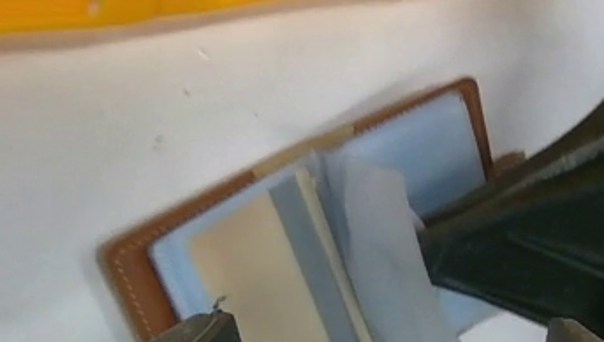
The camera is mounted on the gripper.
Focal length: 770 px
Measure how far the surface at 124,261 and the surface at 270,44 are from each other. 3.4 inches
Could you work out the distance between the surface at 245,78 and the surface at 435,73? 3.6 inches
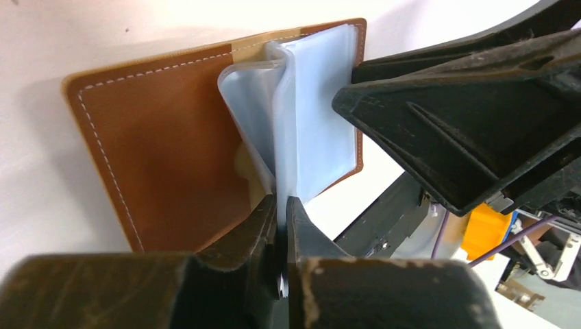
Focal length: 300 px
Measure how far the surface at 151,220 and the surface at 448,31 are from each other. 11.2 inches
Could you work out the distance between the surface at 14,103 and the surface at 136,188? 1.7 inches
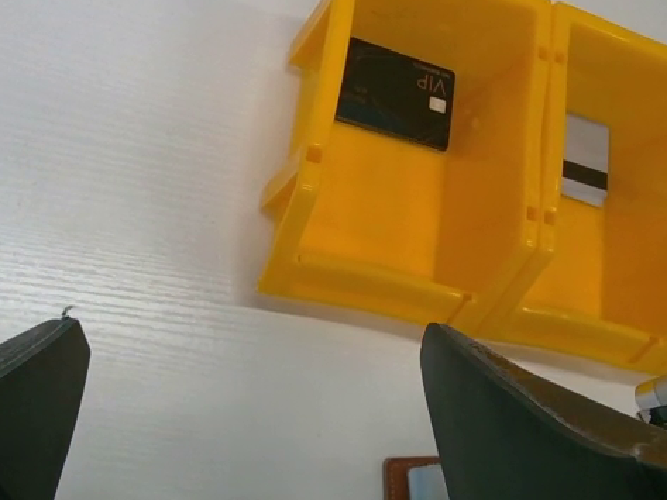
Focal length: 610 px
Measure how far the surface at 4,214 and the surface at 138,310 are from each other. 3.2 inches
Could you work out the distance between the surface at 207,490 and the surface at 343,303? 4.5 inches
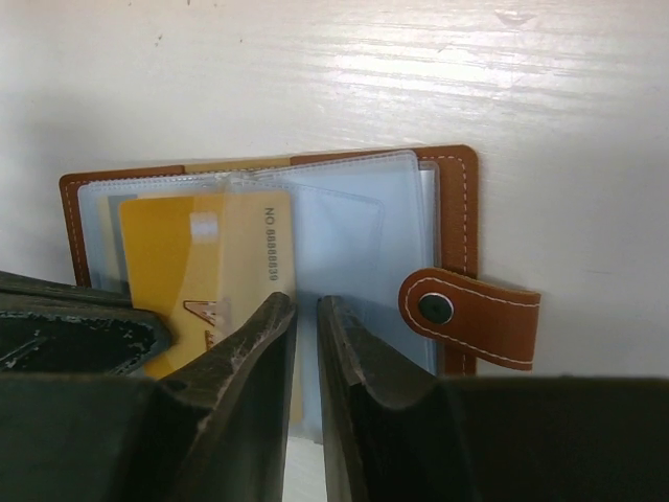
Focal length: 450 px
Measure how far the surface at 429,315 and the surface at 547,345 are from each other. 1.4 inches
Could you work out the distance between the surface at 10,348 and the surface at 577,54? 7.0 inches
